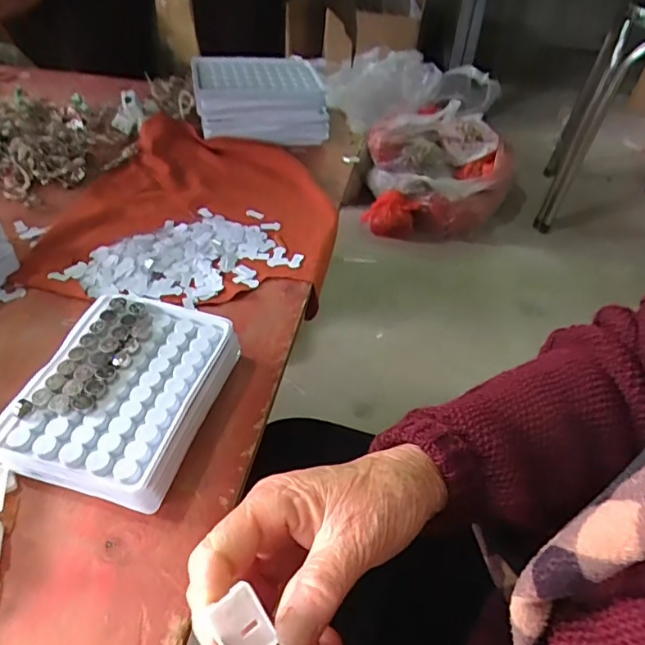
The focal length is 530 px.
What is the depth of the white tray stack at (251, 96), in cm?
56.8
